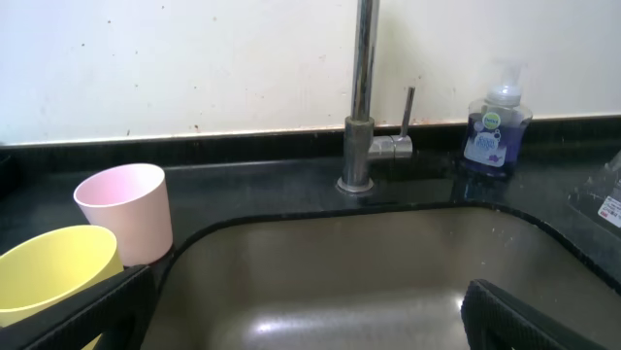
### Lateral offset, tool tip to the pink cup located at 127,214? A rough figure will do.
For the fingers to line up with the pink cup located at 127,214, the hand should shift 163 millimetres left.

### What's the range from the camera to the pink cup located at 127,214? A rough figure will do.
Measured from the camera, the pink cup located at 127,214 is 278 millimetres away.

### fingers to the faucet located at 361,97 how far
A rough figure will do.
From the fingertips, the distance to the faucet located at 361,97 comes to 327 millimetres.

